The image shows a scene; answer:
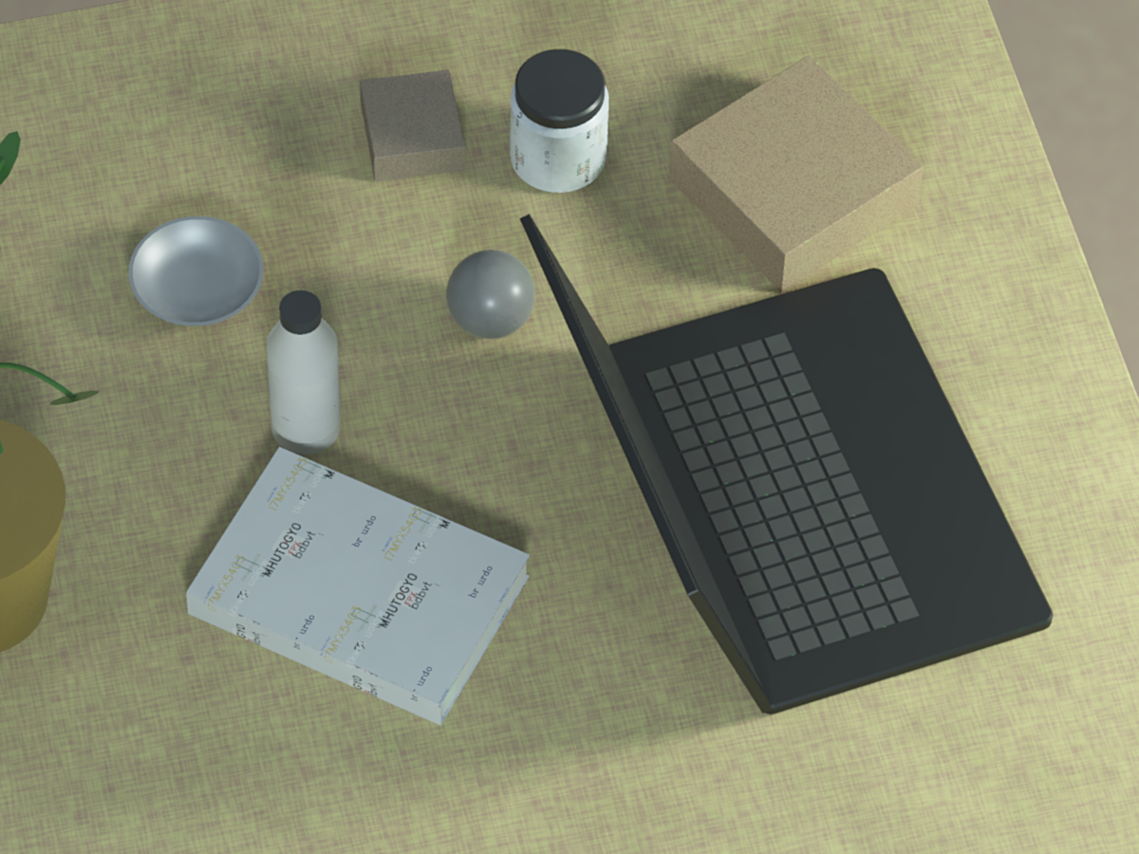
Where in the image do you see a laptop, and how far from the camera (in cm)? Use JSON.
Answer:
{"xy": [811, 486], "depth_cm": 345.8}

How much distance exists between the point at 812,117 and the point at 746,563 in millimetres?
385

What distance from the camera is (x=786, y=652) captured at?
3379mm

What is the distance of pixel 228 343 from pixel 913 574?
1.787ft

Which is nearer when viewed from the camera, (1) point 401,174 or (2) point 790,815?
(2) point 790,815

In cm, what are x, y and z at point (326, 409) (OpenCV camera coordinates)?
(-17.7, -1.3, 344.3)

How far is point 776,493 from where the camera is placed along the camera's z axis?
345.5 cm

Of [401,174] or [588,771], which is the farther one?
[401,174]

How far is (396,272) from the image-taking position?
3574 mm

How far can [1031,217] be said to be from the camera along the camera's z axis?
142.27 inches

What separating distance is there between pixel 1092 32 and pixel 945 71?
1164mm

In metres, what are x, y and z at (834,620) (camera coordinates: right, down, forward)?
(0.191, 0.139, 3.396)

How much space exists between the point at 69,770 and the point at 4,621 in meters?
0.115

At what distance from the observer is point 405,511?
3420mm

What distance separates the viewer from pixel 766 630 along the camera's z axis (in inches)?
133.42

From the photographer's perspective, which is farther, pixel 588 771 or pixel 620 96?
pixel 620 96

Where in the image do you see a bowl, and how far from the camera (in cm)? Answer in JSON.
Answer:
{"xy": [196, 270], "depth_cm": 356.6}

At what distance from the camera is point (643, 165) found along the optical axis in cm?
363.4

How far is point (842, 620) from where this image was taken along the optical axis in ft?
11.138
